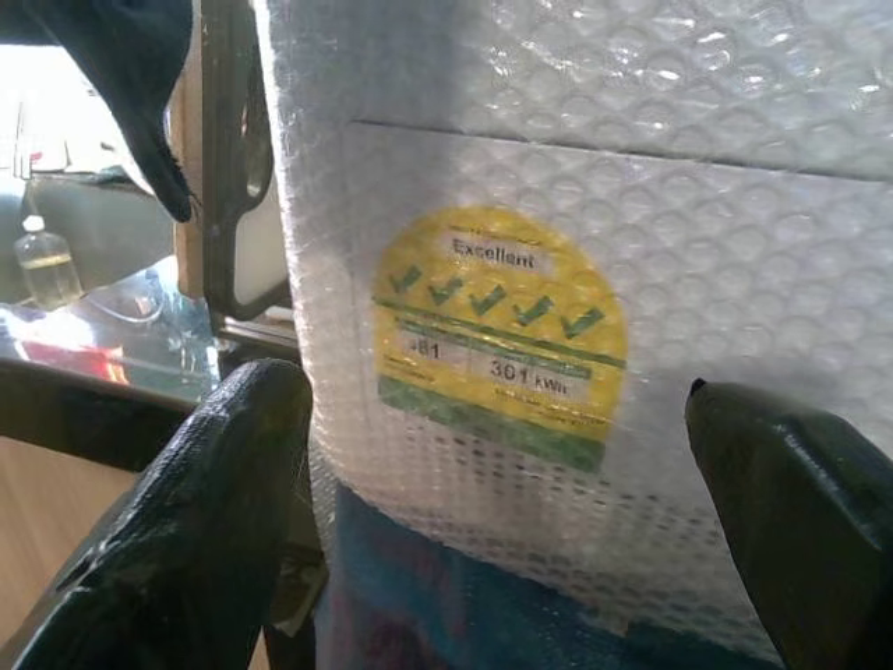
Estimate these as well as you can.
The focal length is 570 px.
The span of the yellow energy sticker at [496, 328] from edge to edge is 80 millimeters.
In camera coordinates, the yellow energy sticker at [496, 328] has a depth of 171 millimeters.
